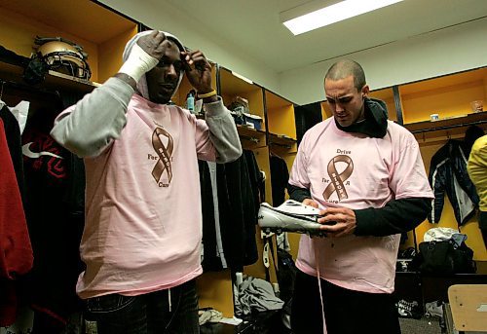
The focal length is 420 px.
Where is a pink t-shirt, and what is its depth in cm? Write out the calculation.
Position in the image: (145, 204)
Edge pixels: (122, 293), (168, 106)
Size in pixels = √((168 - 122)² + (293 - 106)²) = 193 px
Real size ≈ 63.9 cm
Distance from the camera = focal length × real size / size in pixels = 420 × 63.9 / 193 = 139.1 cm
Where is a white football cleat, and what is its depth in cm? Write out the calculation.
Position in the image: (289, 218)
Edge pixels: (258, 215), (320, 224)
Size in pixels = √((320 - 258)² + (224 - 215)²) = 63 px
Real size ≈ 26.2 cm
Distance from the camera = focal length × real size / size in pixels = 420 × 26.2 / 63 = 174.7 cm
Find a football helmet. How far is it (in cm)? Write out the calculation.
Position in the image: (63, 56)
Edge pixels: (35, 40), (91, 73)
Size in pixels = √((91 - 35)² + (73 - 40)²) = 65 px
Real size ≈ 34.6 cm
Distance from the camera = focal length × real size / size in pixels = 420 × 34.6 / 65 = 223.6 cm
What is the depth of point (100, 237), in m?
1.363
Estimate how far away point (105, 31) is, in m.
2.660
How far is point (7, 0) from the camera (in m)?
2.329
